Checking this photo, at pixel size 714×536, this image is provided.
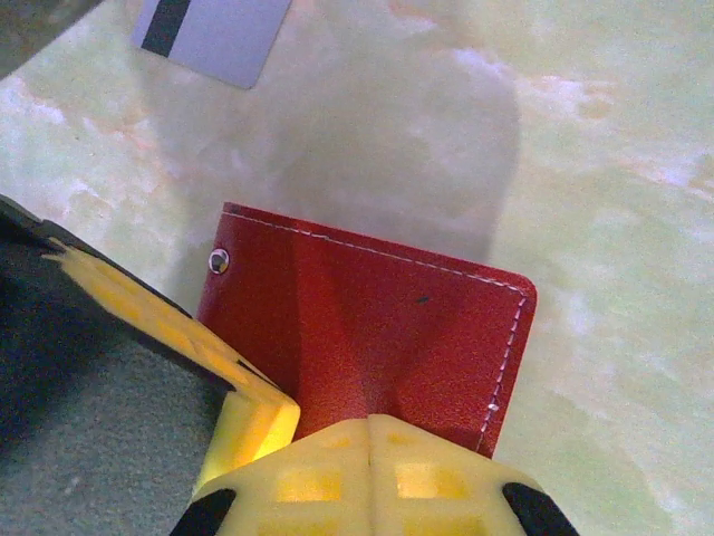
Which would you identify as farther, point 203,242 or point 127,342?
point 203,242

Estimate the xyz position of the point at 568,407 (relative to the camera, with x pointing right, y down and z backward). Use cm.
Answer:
(4.9, 3.3, -10.2)

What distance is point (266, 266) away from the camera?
0.11 metres

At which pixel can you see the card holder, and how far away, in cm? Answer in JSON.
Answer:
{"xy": [379, 324], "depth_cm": 10.1}

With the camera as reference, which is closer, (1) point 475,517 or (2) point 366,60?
(1) point 475,517

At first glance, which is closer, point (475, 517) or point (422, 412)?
point (475, 517)

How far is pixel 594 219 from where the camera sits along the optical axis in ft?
0.34

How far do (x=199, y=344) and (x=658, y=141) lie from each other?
11.2 cm

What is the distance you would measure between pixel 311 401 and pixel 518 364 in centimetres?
5.0

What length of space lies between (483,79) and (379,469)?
0.314ft

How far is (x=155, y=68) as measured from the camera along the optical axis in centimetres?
14.4

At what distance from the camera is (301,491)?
0.07m

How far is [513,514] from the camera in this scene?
0.06 meters

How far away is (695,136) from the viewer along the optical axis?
0.10m

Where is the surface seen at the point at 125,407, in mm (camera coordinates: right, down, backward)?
(-35, 21, -64)

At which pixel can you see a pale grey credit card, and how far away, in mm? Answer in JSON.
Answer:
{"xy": [212, 34], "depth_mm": 138}

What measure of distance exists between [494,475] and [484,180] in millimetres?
71

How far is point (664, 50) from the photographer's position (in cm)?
9.9

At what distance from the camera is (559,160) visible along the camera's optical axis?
4.13 inches
